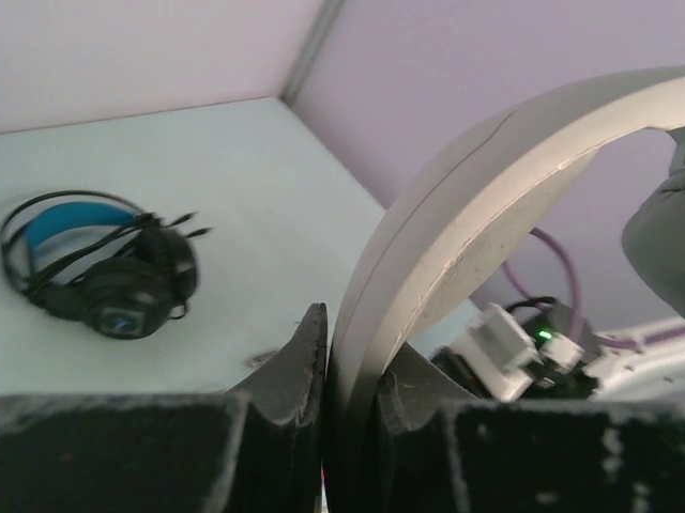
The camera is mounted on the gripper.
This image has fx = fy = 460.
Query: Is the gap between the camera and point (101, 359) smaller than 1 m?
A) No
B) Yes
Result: B
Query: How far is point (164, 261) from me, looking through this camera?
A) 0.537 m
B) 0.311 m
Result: A
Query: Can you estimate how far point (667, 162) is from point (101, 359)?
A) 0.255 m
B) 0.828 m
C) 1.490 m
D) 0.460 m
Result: B
